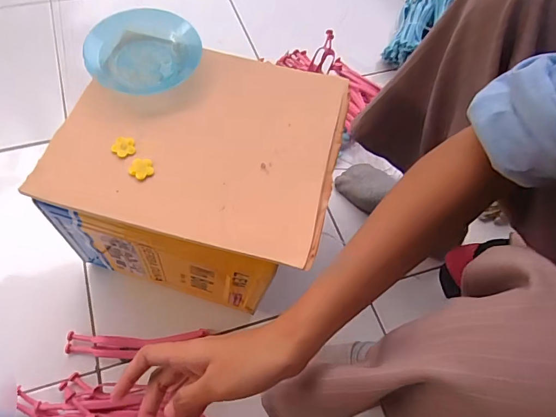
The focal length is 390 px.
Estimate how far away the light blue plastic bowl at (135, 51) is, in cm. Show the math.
Edge pixels: (82, 51), (202, 51)
Physical size ≈ 14.0 cm
Apparent size = 202 - 82 = 120 px
Depth = focal length · physical size / apparent size = 390 · 14.0 / 120 = 45.5 cm
